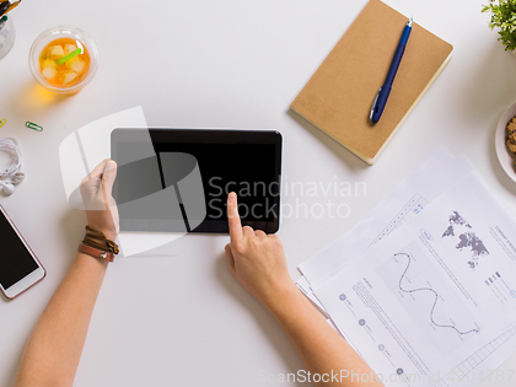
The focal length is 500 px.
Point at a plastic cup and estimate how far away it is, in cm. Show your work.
Pixel: (58, 53)
Endpoints: (30, 60), (97, 58)
Size in the image = √((97 − 30)² + (60 − 58)²) = 67 px
Physical size ≈ 9.6 cm
Distance from the camera = focal length × physical size ÷ size in the image = 500 × 9.6 ÷ 67 = 71.6 cm
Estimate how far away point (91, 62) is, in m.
0.72
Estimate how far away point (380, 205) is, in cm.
72.5
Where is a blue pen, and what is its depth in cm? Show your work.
Pixel: (390, 76)
Endpoints: (372, 121), (412, 17)
Size in the image = √((412 − 372)² + (121 − 17)²) = 111 px
Physical size ≈ 15.6 cm
Distance from the camera = focal length × physical size ÷ size in the image = 500 × 15.6 ÷ 111 = 70.3 cm
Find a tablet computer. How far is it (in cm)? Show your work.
Pixel: (195, 178)
Endpoints: (116, 178), (280, 178)
Size in the image = 280 − 116 = 164 px
Physical size ≈ 23.5 cm
Distance from the camera = focal length × physical size ÷ size in the image = 500 × 23.5 ÷ 164 = 71.6 cm
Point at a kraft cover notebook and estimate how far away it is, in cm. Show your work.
Pixel: (366, 76)
Endpoints: (326, 133), (418, 25)
Size in the image = √((418 − 326)² + (133 − 25)²) = 142 px
Physical size ≈ 20.5 cm
Distance from the camera = focal length × physical size ÷ size in the image = 500 × 20.5 ÷ 142 = 72.2 cm
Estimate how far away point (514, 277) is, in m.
0.70
